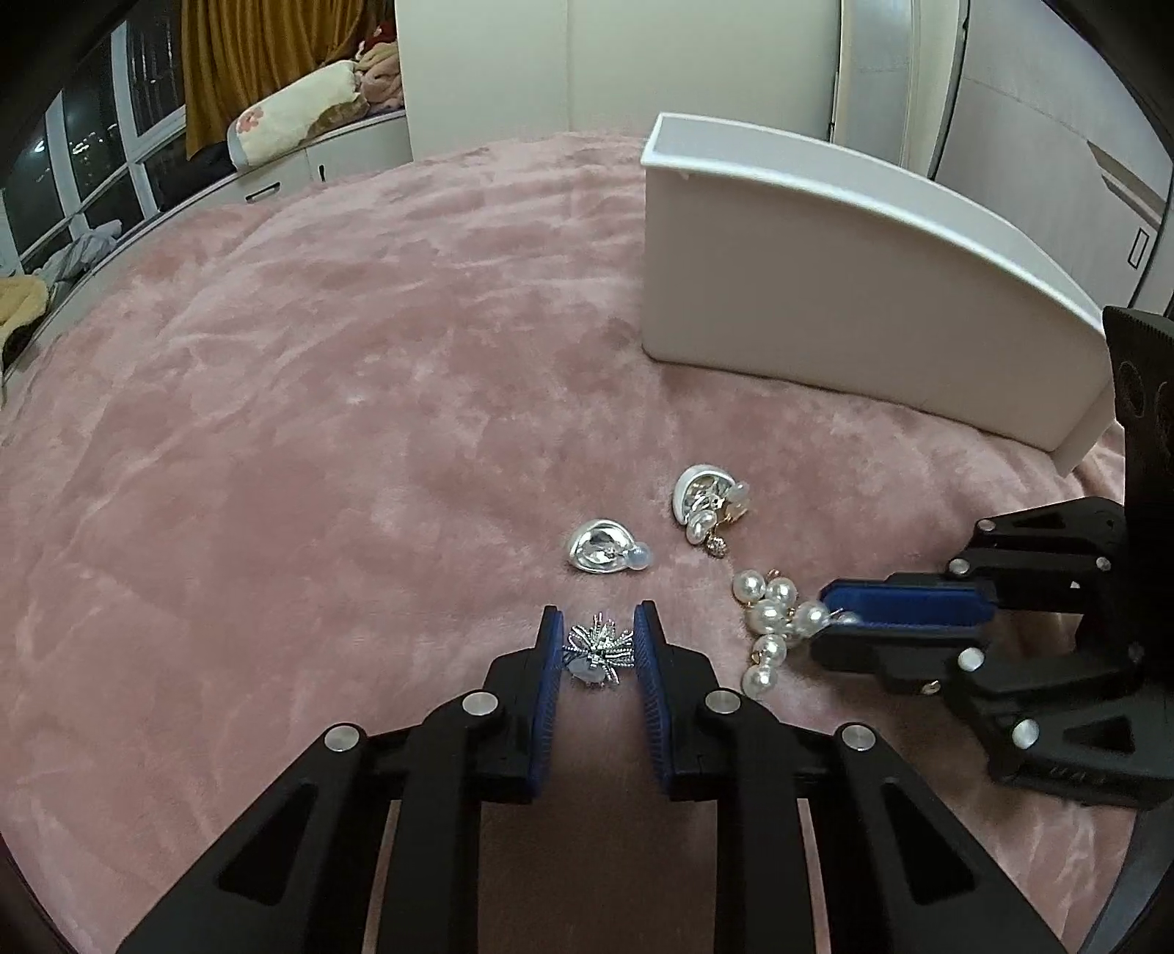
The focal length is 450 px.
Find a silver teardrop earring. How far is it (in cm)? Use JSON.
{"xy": [604, 547], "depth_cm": 14.5}
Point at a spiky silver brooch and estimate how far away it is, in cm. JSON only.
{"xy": [597, 649], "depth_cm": 12.6}
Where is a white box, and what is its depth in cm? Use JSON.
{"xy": [844, 294], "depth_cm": 14.5}
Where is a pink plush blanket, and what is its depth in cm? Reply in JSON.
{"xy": [307, 412], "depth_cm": 17.2}
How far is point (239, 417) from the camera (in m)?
0.17
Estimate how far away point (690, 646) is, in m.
0.13
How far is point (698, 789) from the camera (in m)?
0.07
